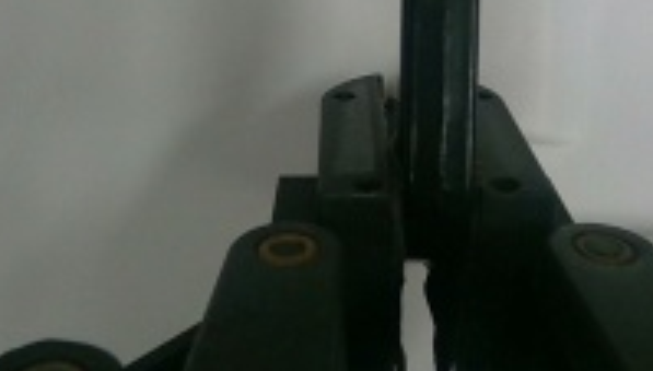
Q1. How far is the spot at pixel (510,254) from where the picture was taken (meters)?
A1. 0.080 meters

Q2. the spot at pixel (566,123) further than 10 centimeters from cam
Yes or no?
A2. yes

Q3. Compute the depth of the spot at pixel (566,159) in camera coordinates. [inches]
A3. 6.7 inches

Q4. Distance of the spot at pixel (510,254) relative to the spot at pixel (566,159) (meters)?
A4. 0.098 meters

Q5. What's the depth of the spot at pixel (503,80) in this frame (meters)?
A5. 0.167 meters

